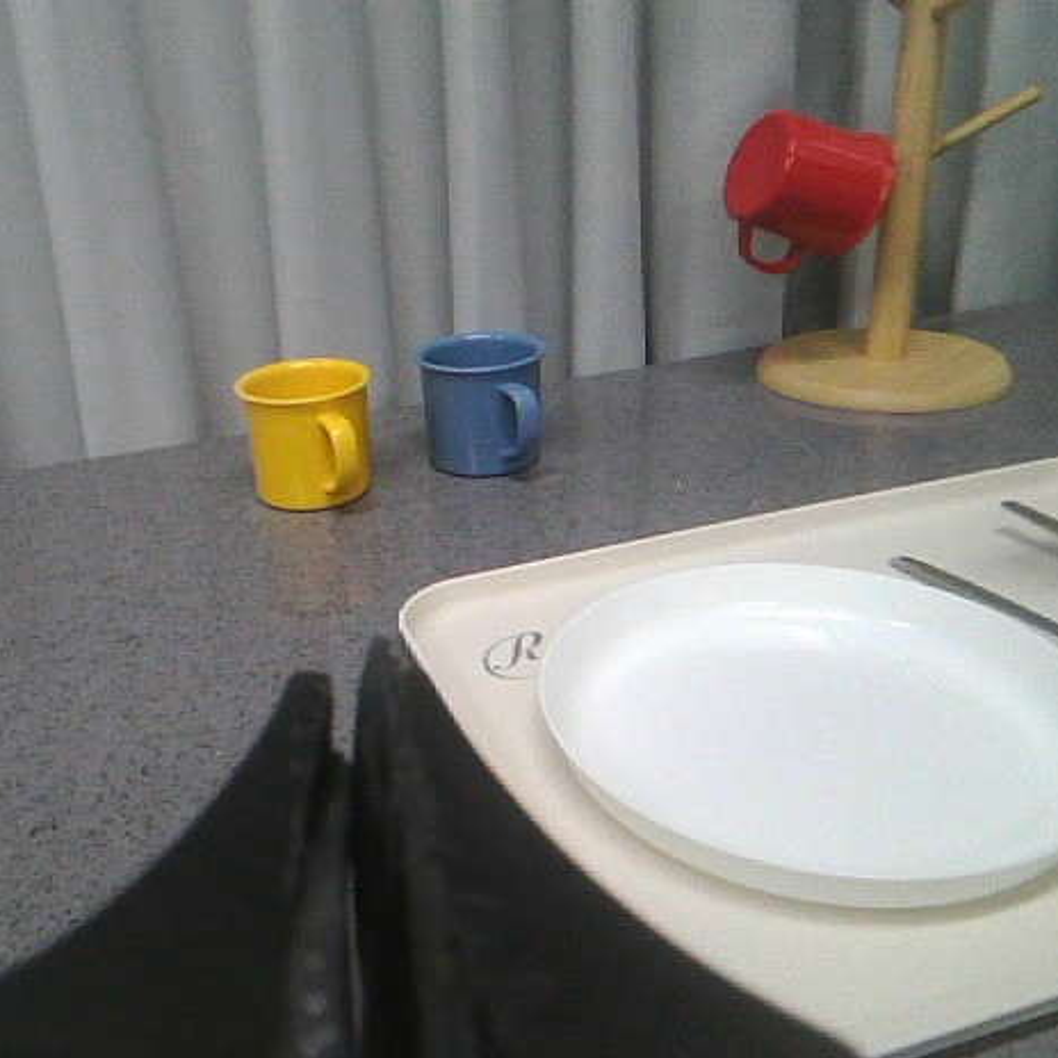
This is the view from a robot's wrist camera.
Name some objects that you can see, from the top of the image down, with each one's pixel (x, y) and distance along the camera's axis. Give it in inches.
red mug: [815, 183], 25.5 in
wooden mug tree: [890, 365], 28.8 in
blue mug: [482, 391], 24.8 in
yellow mug: [308, 420], 23.8 in

